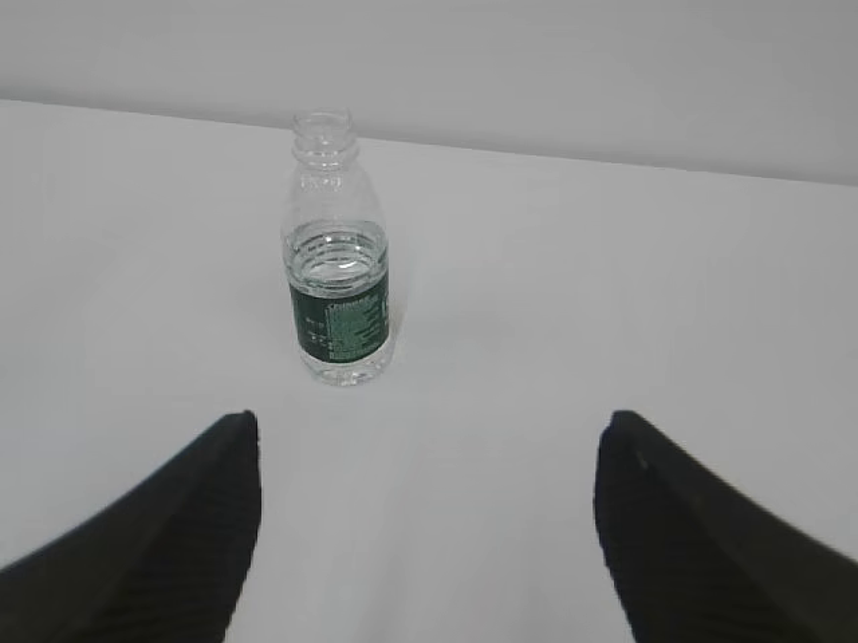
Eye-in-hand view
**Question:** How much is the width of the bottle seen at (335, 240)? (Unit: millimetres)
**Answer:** 57

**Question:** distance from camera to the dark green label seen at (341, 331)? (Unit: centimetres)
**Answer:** 38.0

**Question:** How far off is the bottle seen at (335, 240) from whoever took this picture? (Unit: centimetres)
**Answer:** 35.4

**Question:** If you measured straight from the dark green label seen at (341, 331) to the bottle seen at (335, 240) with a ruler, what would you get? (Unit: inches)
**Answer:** 2.2

